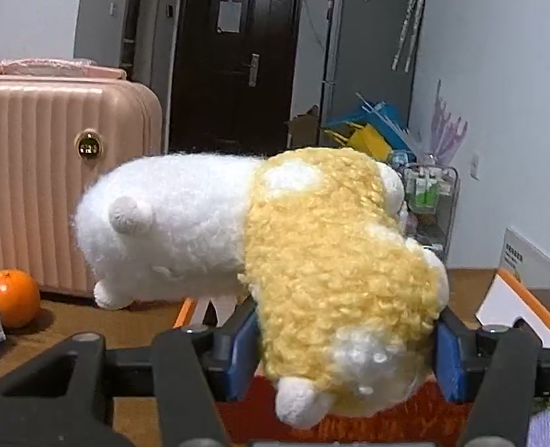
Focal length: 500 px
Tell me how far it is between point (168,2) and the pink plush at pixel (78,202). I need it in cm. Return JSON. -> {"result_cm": null}
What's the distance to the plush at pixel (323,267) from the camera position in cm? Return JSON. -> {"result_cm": 12.7}
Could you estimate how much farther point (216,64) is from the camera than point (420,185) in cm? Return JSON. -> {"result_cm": 272.3}
